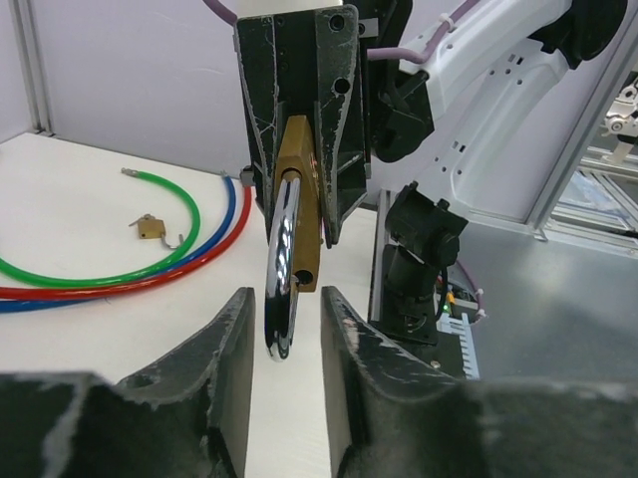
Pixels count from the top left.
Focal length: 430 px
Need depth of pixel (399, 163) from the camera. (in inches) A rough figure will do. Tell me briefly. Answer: Roughly 33 inches from the viewpoint.
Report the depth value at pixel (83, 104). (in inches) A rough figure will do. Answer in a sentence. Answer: I'd estimate 33 inches.
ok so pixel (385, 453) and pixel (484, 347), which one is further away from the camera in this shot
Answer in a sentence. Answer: It would be pixel (484, 347).
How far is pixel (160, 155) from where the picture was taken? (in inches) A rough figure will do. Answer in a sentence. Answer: It's 35 inches away.
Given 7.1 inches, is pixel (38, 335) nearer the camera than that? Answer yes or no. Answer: no
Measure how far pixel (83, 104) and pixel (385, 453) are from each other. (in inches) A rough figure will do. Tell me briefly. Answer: Best guess: 39 inches.
